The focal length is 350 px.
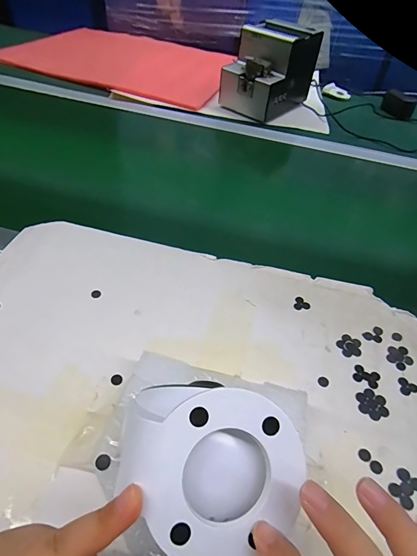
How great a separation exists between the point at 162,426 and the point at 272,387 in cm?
14.5

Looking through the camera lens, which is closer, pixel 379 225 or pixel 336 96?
pixel 336 96

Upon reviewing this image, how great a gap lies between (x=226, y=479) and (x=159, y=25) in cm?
120.6

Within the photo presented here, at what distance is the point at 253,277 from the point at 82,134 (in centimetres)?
73.5

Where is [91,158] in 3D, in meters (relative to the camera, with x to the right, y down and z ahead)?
(-0.334, -0.341, 1.000)

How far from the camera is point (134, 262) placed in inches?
16.68

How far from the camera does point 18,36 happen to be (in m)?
0.95

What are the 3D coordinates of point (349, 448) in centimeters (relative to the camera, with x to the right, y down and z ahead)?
(12.1, 14.7, 30.3)

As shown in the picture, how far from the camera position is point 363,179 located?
4.273ft

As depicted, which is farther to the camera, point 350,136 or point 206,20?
point 206,20

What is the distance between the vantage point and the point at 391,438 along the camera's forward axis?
0.31 metres

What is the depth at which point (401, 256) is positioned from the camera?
1335 millimetres

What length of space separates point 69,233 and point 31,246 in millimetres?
47

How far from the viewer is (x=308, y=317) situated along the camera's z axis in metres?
0.40

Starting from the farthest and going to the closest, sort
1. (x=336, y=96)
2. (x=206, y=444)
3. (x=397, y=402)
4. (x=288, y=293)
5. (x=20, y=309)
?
(x=336, y=96) > (x=288, y=293) > (x=20, y=309) > (x=397, y=402) > (x=206, y=444)

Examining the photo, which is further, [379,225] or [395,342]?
[379,225]

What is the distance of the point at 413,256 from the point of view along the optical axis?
4.309ft

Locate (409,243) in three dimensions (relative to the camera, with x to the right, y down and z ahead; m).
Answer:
(0.752, -0.130, 1.312)

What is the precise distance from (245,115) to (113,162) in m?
0.48

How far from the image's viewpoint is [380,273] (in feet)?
4.54

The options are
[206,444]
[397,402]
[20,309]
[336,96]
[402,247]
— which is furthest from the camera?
[402,247]

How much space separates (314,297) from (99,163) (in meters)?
0.84

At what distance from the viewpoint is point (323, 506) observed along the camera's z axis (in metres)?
0.16
